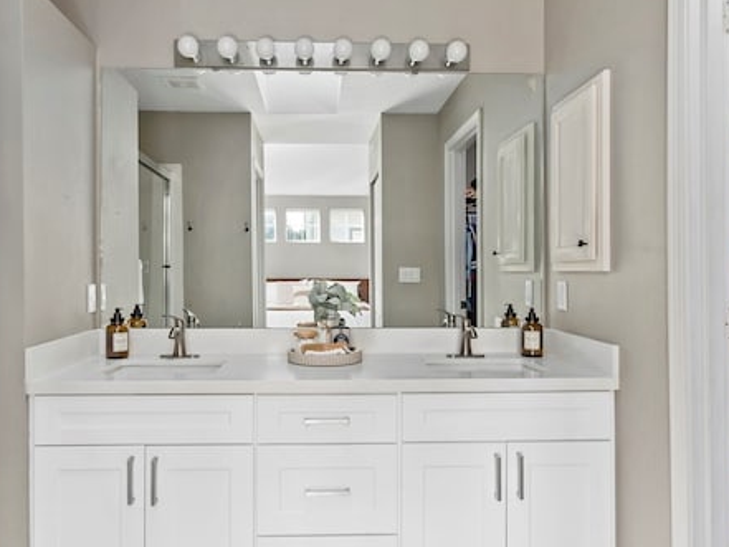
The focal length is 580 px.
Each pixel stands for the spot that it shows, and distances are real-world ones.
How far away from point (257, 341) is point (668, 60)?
1674mm

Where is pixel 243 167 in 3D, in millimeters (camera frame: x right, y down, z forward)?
(-501, -437, 2368)

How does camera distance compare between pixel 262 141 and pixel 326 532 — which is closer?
pixel 326 532

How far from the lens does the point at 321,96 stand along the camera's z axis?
2.37m

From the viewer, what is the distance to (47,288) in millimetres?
1819

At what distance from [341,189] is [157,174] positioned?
2.48ft

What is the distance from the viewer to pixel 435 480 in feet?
5.88

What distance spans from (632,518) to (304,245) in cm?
148

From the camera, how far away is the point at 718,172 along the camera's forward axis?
1.50 m

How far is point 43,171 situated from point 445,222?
5.02 feet

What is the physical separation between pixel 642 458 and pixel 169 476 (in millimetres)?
1396

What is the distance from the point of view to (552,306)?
2316 mm

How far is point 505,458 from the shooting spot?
181 cm

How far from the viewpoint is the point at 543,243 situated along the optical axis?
2342 mm

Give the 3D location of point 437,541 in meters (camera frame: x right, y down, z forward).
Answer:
(0.22, 0.82, 1.79)

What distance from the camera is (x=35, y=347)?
172 centimetres

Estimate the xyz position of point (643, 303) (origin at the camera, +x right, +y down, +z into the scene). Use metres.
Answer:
(0.78, 0.08, 1.69)

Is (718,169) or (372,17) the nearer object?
(718,169)

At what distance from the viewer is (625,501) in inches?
71.6

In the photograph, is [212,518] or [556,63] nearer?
[212,518]

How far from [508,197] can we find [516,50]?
1.98 feet
